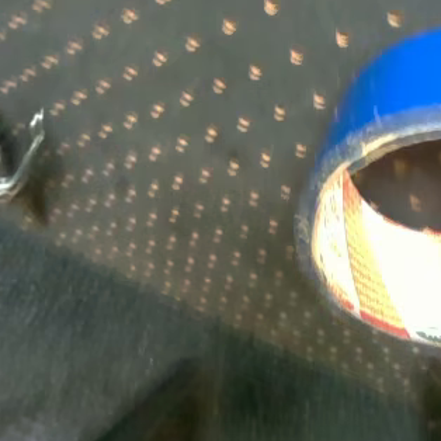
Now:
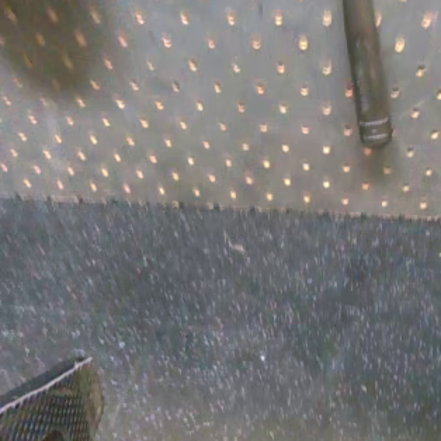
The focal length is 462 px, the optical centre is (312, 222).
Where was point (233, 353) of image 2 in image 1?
out of view
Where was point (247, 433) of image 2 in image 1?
out of view
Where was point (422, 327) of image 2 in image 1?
out of view
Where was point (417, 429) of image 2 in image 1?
out of view
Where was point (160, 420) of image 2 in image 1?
out of view
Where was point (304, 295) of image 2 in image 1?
out of view
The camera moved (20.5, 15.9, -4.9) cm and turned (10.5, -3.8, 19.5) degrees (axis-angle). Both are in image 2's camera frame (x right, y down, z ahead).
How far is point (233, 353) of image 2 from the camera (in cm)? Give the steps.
Match in image 1: out of view, so can't triangulate
Depth ≈ 24.4 cm
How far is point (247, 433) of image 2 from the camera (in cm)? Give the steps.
Match in image 1: out of view, so can't triangulate
Depth ≈ 21.3 cm
